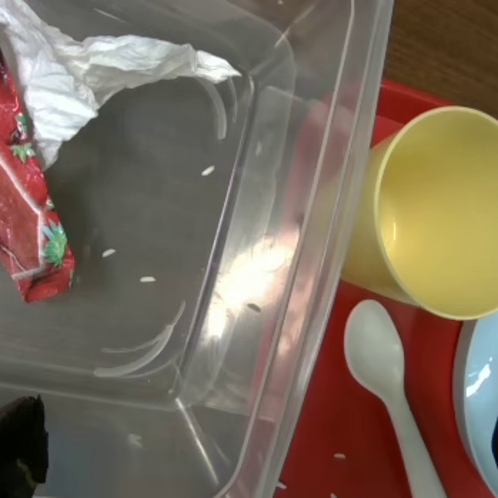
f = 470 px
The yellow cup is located 15.6 cm from the end effector's fingertips.
